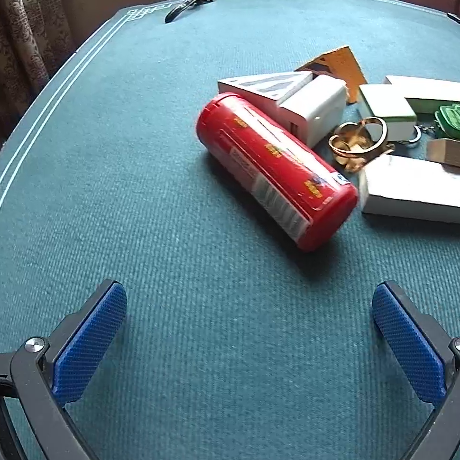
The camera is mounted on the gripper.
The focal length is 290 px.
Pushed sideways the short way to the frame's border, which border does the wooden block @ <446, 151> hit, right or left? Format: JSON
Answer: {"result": "right"}
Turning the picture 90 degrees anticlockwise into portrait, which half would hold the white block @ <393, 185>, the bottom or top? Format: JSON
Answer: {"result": "top"}
